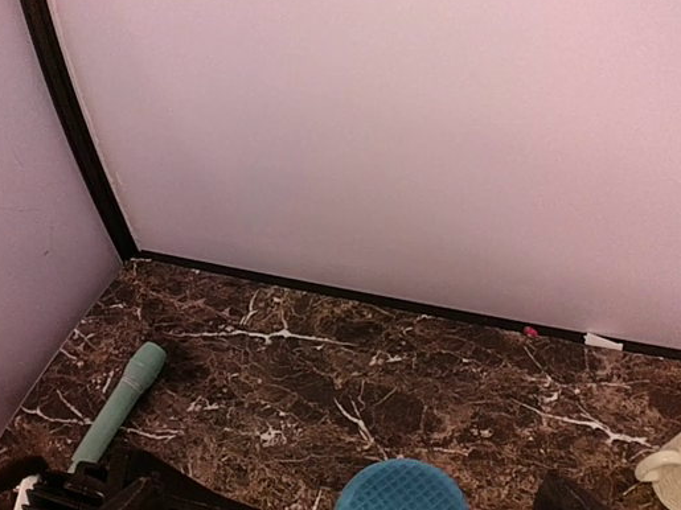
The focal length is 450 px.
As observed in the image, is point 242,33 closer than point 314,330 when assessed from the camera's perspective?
Yes

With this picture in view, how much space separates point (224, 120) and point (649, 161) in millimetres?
530

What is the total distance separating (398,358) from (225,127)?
389 millimetres

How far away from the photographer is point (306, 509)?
1.465 ft

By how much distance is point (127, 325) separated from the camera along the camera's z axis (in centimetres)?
66.8

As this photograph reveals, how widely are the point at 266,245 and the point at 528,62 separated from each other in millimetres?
467

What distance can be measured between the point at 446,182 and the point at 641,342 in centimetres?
40.9

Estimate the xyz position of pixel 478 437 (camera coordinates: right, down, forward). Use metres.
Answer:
(0.165, 0.218, 0.496)

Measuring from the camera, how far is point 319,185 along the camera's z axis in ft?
1.965

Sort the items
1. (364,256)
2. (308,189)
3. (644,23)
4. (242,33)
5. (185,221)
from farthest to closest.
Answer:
(185,221) → (364,256) → (308,189) → (242,33) → (644,23)

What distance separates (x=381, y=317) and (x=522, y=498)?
320 mm

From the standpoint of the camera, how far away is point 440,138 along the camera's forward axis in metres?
0.500

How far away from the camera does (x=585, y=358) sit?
22.18 inches

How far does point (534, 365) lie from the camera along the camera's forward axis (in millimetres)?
566

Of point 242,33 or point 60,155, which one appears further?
point 60,155

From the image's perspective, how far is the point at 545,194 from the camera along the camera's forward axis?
0.500m

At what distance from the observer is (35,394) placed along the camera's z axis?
571 mm

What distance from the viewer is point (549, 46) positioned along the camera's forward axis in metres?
0.390

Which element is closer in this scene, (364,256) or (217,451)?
(217,451)

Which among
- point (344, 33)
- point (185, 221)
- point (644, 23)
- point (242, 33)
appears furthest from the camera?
point (185, 221)

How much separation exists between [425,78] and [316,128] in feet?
0.496

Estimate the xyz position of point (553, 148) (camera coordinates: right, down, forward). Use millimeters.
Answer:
(236, -121, 460)

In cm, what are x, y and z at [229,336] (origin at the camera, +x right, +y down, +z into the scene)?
(-16.2, 11.7, 64.2)
